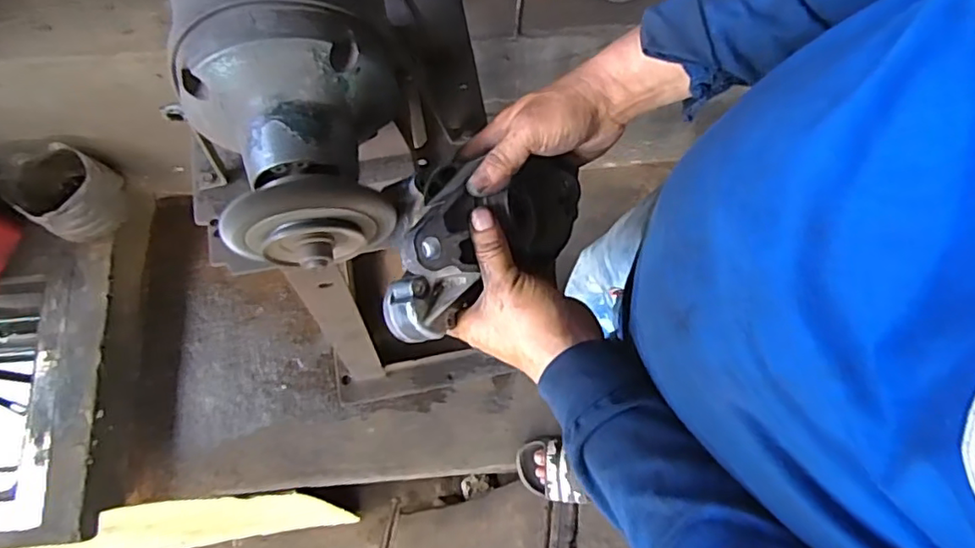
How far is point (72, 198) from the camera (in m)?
1.121
